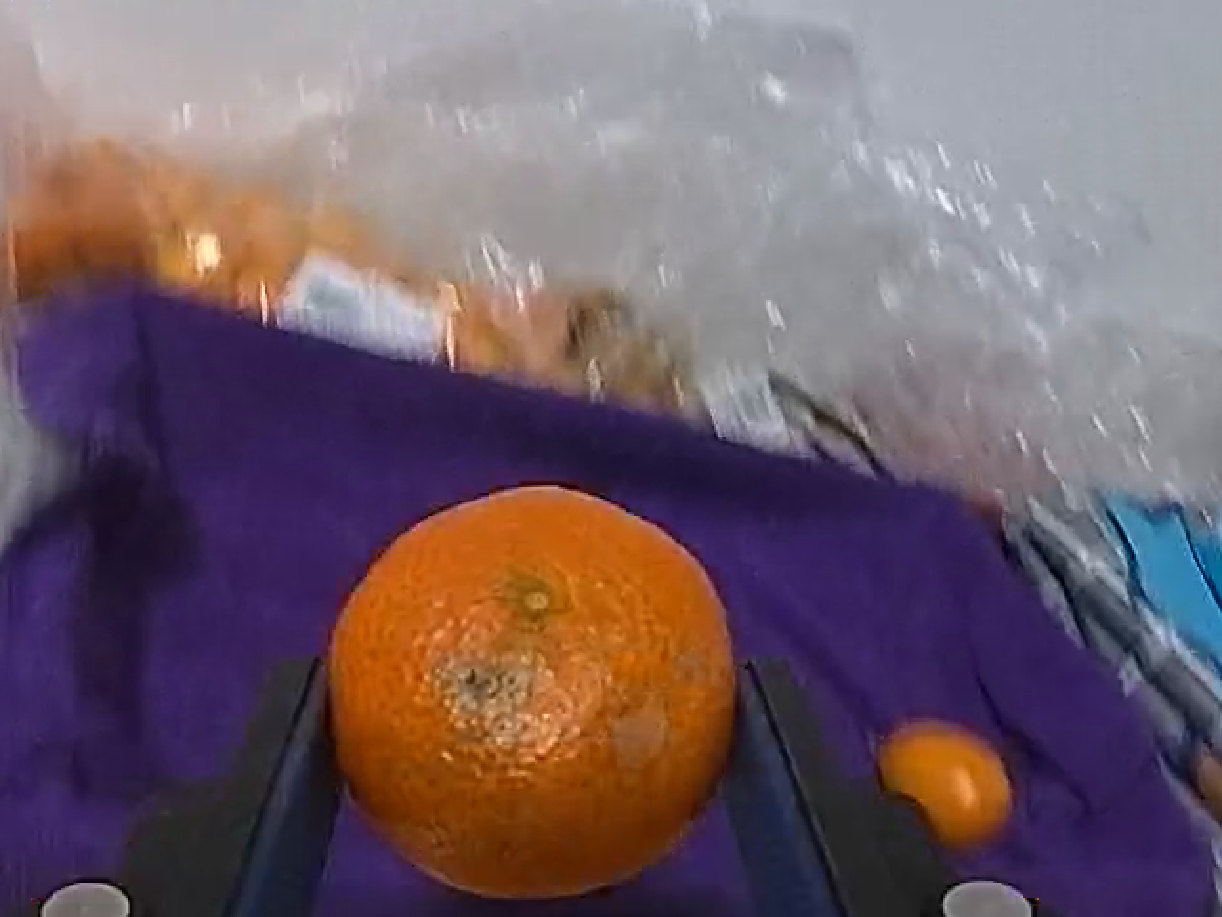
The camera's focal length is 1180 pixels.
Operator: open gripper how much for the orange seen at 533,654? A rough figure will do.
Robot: ~4 cm.
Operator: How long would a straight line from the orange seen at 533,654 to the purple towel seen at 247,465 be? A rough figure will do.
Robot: ~25 cm.
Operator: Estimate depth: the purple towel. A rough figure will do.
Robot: ~35 cm.
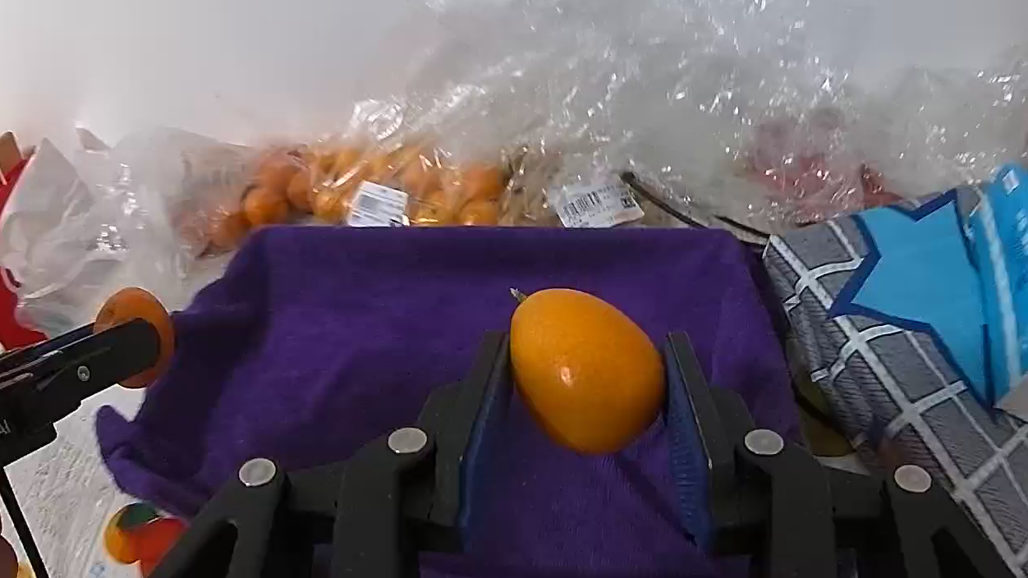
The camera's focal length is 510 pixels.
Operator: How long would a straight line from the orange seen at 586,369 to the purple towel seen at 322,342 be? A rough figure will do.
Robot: ~24 cm.
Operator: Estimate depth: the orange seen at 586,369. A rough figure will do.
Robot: ~10 cm.
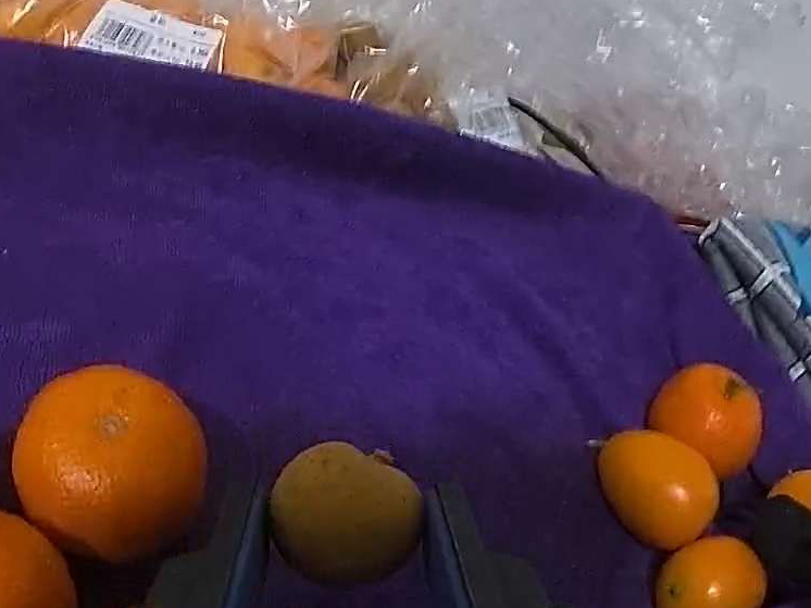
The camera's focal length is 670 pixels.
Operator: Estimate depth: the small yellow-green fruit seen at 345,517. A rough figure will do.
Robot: ~11 cm.
